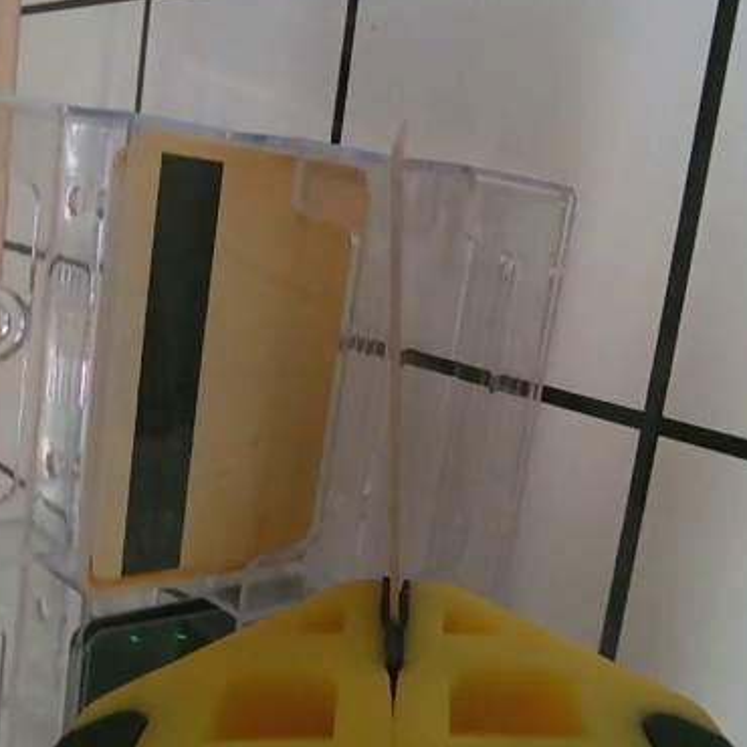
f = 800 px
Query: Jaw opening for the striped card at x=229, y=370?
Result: approximately 52 millimeters
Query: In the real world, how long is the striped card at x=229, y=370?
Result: approximately 92 millimeters
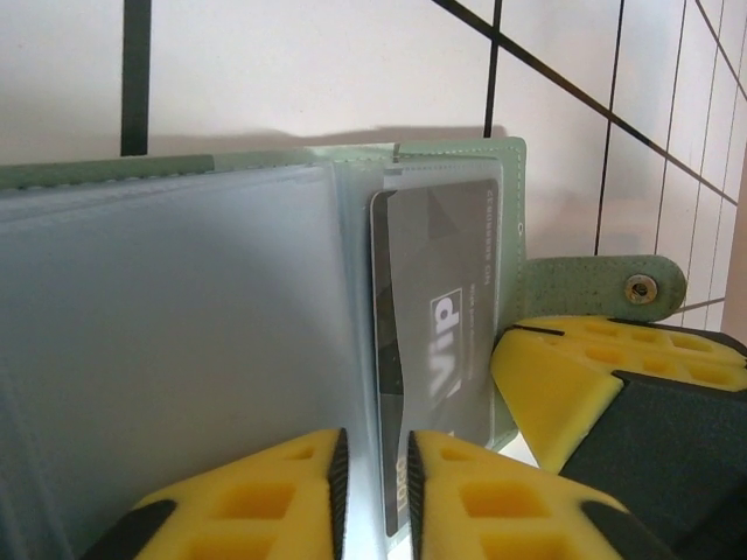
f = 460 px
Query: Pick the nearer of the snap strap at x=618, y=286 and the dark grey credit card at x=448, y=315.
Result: the dark grey credit card
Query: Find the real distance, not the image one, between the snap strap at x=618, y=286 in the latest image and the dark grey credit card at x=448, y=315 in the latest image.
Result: approximately 65 millimeters
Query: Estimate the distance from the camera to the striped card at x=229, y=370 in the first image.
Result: approximately 163 millimeters
